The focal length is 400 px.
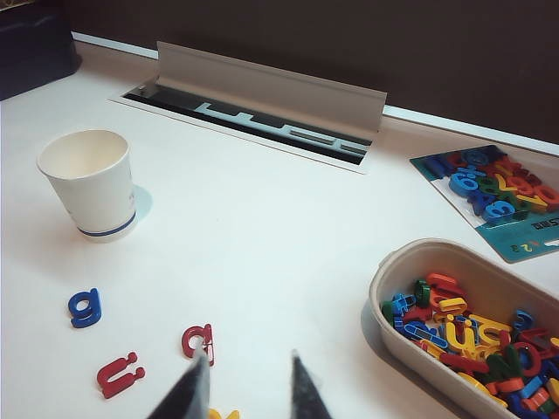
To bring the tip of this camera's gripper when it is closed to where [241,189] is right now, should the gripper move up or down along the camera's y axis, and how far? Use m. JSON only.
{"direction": "up", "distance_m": 0.058}

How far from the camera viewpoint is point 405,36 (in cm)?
49.7

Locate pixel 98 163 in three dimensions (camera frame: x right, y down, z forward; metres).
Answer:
(-0.177, -0.042, 0.380)

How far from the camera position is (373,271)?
1.192 ft

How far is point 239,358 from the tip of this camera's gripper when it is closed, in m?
0.215

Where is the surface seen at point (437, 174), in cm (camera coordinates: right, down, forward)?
(18.2, -4.1, 47.7)

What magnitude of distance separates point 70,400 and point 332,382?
0.590ft

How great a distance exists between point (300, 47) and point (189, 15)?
0.188 metres

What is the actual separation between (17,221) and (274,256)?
0.257 meters

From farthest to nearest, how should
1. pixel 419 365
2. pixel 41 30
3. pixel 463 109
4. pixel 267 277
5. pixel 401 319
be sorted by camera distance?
1. pixel 41 30
2. pixel 463 109
3. pixel 267 277
4. pixel 401 319
5. pixel 419 365

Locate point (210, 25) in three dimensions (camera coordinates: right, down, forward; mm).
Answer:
(-112, -277, 606)

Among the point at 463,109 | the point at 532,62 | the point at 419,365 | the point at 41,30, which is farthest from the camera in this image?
the point at 41,30

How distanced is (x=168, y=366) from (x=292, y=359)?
91mm

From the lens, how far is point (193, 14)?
1.990 feet

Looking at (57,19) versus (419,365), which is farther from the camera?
(57,19)

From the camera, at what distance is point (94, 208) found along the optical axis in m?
0.343

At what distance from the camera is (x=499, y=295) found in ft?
1.022

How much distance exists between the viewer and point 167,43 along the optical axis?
621 millimetres

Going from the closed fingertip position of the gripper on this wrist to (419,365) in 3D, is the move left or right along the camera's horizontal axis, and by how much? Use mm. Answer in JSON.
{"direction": "right", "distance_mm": 100}

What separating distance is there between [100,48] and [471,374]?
779 millimetres

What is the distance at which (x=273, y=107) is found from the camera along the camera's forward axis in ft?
1.934

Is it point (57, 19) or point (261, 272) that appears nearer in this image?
point (261, 272)

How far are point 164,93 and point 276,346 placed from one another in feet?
1.492

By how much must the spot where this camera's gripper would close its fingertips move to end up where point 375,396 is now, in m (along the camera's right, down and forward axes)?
(0.072, 0.094, 0.183)

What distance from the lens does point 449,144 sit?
0.532 metres

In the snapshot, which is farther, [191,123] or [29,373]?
[191,123]

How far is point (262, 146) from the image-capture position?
0.514 metres
